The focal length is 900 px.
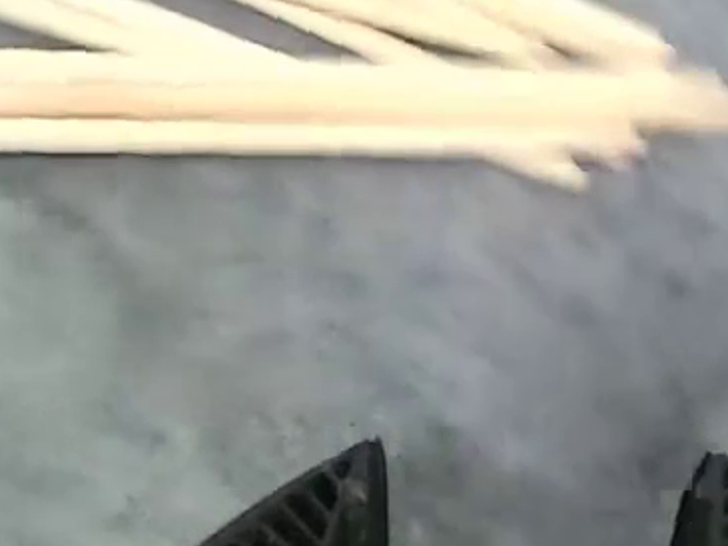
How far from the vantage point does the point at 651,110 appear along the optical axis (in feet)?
0.586

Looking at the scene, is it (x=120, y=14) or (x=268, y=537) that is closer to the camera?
(x=268, y=537)

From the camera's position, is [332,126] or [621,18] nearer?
[332,126]

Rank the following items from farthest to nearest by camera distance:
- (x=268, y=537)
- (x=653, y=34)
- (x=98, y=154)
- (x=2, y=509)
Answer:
(x=653, y=34)
(x=98, y=154)
(x=2, y=509)
(x=268, y=537)

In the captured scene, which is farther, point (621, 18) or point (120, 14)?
point (621, 18)

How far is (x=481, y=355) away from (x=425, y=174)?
36 millimetres

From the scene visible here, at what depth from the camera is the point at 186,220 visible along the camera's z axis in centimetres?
15.8

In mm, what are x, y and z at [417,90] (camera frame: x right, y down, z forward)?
(10, -34, 170)

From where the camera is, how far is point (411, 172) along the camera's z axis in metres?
0.169

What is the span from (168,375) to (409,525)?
4.7 cm

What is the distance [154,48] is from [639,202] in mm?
95

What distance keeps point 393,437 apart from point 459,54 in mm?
76

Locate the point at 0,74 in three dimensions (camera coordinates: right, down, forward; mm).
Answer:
(-58, -32, 154)

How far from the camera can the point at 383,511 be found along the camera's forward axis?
0.415ft

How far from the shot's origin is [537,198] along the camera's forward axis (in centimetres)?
17.3

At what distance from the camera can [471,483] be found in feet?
0.505

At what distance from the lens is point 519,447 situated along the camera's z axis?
0.158 m

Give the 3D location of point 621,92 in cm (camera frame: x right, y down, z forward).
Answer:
(5.1, -3.6, 17.8)

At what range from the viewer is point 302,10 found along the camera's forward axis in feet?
0.561

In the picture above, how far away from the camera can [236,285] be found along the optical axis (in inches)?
6.15

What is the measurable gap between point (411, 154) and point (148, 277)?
0.053m

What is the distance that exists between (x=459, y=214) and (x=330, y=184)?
2.5 centimetres

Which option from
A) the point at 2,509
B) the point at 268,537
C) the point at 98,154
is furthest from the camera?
the point at 98,154
